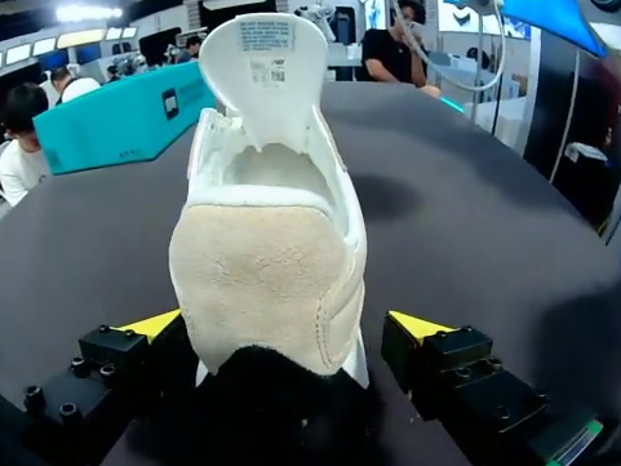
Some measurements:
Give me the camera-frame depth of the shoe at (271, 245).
6.3 cm
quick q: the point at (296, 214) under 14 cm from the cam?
Yes
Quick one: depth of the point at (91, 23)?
310.3 cm
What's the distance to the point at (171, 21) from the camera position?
423.9 cm
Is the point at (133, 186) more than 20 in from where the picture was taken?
No
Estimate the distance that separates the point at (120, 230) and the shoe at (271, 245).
26.2 cm
